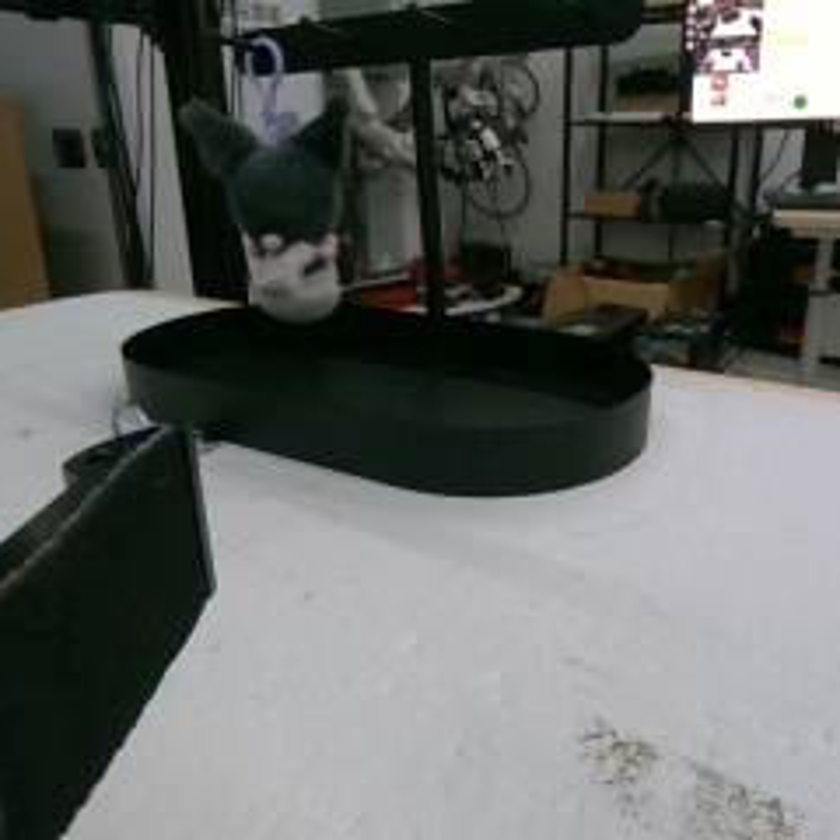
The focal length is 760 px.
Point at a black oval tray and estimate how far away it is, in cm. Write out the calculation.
Location: (453, 407)
Opposite edges: (128, 370), (646, 428)
Span in pixels = √((646 - 128)² + (428 - 370)²) = 521 px
True span ≈ 25.4 cm
Depth = focal length × true span / span in pixels = 760 × 25.4 / 521 = 37.1 cm
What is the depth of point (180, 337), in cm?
46.9
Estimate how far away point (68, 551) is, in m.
0.066
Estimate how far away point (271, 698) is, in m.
0.194
